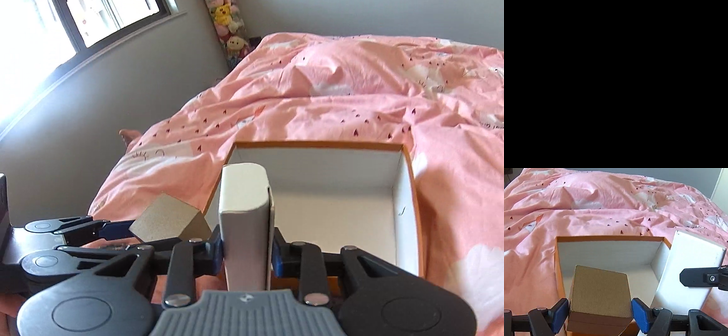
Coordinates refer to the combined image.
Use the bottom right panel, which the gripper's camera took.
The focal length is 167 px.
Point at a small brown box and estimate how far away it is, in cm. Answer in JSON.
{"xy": [600, 298], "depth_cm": 13.3}
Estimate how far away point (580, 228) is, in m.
0.46
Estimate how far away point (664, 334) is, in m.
0.07
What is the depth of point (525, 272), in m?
0.34
